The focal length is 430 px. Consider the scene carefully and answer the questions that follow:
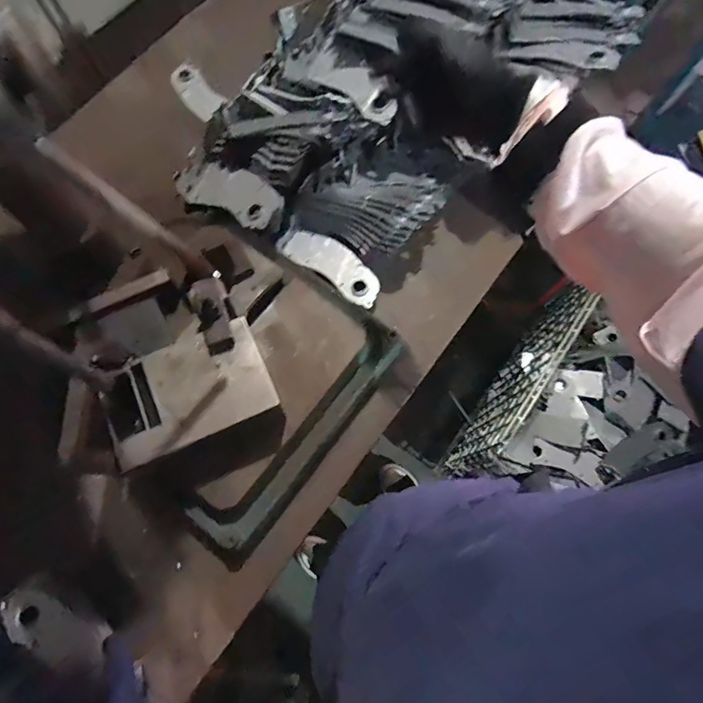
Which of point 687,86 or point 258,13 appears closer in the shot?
point 258,13

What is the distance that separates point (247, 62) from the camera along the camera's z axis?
79.3 cm

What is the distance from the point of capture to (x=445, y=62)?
0.69 m

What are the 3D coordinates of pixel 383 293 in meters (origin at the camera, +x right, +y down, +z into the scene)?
(0.048, -0.092, 0.704)

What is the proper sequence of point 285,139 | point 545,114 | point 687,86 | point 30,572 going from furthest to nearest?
point 687,86 → point 285,139 → point 30,572 → point 545,114

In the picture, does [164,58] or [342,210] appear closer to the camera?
[342,210]

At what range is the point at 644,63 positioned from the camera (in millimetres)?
1487

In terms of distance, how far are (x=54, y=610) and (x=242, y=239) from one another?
1.716ft

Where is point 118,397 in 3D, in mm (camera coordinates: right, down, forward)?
(-257, 52, 462)

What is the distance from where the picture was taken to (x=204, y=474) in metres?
0.58

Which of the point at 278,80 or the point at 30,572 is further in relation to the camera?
the point at 278,80

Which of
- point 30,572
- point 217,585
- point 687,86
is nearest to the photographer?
point 30,572

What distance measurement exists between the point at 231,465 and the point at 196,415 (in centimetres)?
13.7

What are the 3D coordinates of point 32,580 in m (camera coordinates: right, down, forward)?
(-0.366, 0.263, 0.467)

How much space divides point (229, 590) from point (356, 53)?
31.76 inches

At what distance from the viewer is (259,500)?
55.2cm

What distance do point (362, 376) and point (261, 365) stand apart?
16.4 cm

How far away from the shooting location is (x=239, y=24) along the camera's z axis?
76.4cm

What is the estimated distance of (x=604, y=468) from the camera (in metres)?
0.91

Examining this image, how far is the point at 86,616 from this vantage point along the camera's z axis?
0.47 metres

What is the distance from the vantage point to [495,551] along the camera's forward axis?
0.962 ft

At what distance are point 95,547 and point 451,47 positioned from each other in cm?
85.8

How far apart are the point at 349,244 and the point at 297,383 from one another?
0.23m
